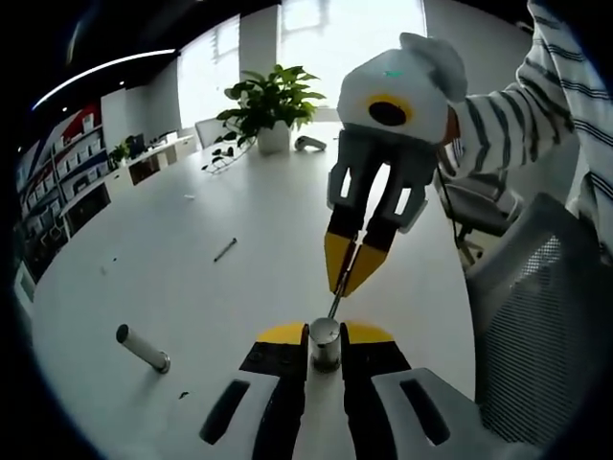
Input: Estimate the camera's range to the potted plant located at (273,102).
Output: roughly 60.7 centimetres
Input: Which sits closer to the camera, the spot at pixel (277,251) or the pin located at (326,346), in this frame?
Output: the pin located at (326,346)
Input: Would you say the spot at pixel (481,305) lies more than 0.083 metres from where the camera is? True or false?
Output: true
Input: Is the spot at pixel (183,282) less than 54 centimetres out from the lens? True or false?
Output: true
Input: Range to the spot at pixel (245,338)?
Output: roughly 17.1 centimetres
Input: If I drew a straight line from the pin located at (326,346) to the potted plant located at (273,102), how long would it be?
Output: roughly 75.8 centimetres
